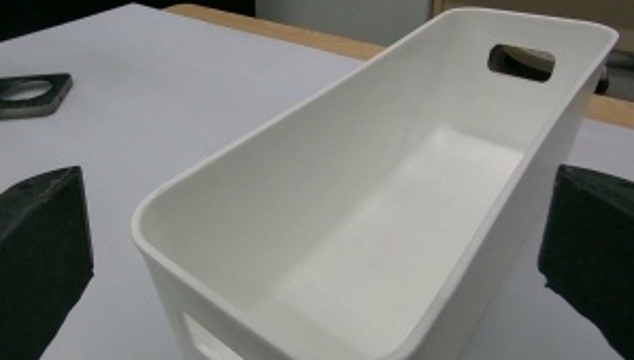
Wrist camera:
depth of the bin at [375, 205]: 293 millimeters.
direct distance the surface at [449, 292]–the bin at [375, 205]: 170 millimeters.
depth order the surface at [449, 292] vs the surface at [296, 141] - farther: The surface at [296, 141].
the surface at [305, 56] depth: 507 millimeters.
